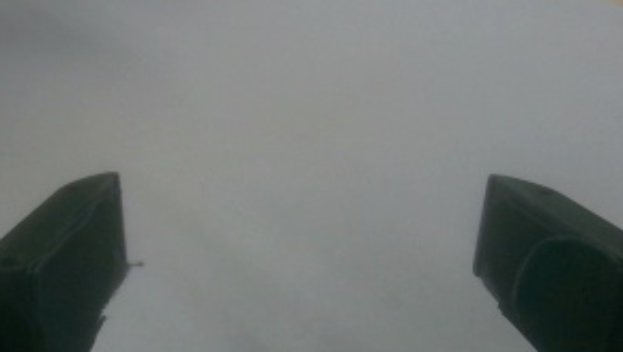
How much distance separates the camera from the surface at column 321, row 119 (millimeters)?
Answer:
251
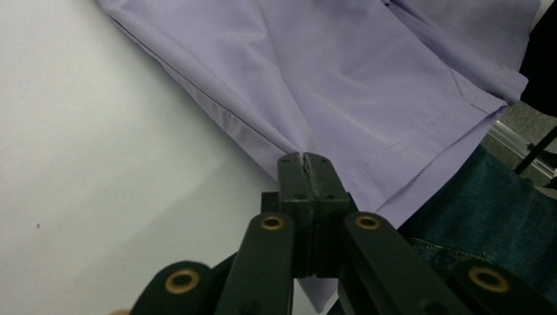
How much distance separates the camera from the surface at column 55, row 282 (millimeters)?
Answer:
116
